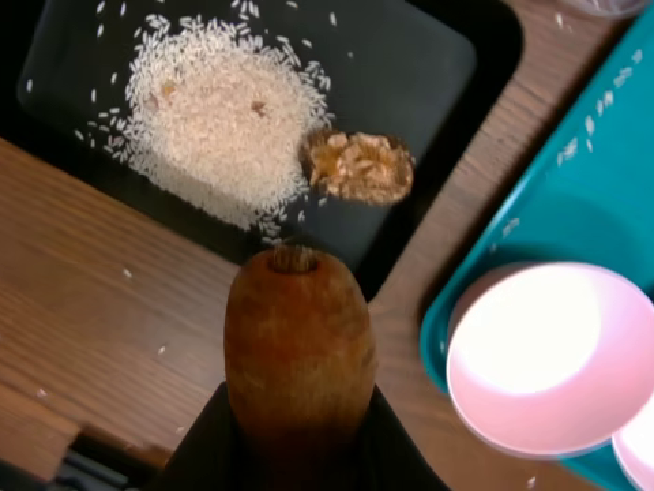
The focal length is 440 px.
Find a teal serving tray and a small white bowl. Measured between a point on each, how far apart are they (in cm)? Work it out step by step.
Teal serving tray: pixel (617, 205), depth: about 27.1 cm
Small white bowl: pixel (555, 360), depth: about 28.4 cm
Offset in the image plane: about 10.4 cm
Depth offset = 28.4 - 27.1 = 1.3 cm
Distance = sqrt(offset in the image plane^2 + depth offset^2) = sqrt(10.4^2 + 1.3^2) = 10.5 cm
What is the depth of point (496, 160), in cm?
27.3
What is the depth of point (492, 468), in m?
0.32
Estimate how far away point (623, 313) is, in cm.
25.5
